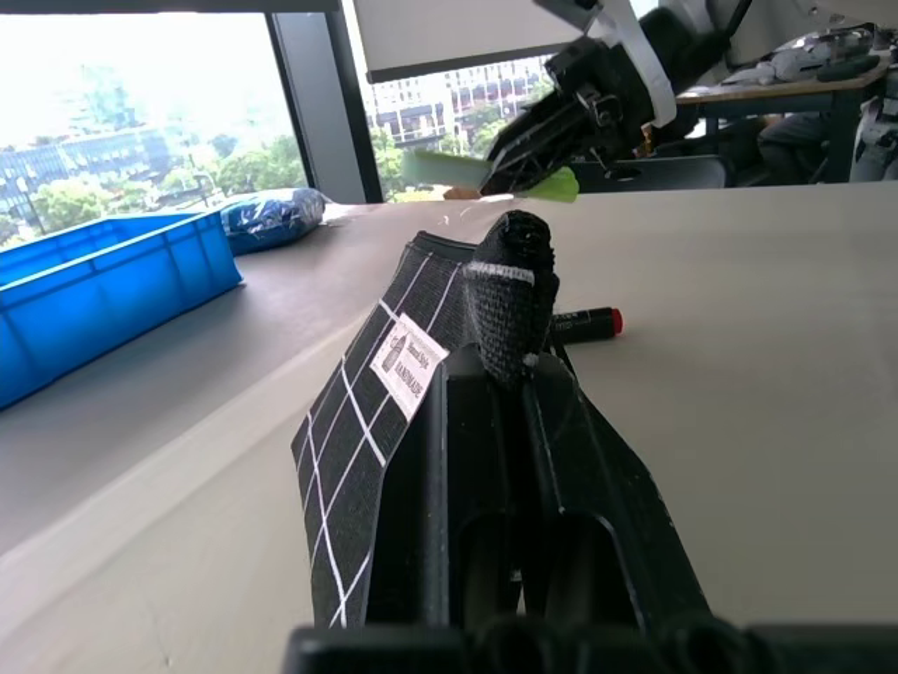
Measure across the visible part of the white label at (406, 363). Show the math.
True size ≈ 2.2 cm
Edge pixels: (389, 392), (426, 334)
Size in the image = √((426 - 389)² + (392 - 334)²) = 69 px
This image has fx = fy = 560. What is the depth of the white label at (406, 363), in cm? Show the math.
Depth = focal length × true size / size in the image = 560 × 2.2 / 69 = 17.9 cm
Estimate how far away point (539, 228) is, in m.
0.086
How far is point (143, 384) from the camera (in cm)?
39.6
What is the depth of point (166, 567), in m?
0.224
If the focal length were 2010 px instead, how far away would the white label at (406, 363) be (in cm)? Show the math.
Depth = focal length × true size / size in the image = 2010 × 2.2 / 69 = 64.1 cm
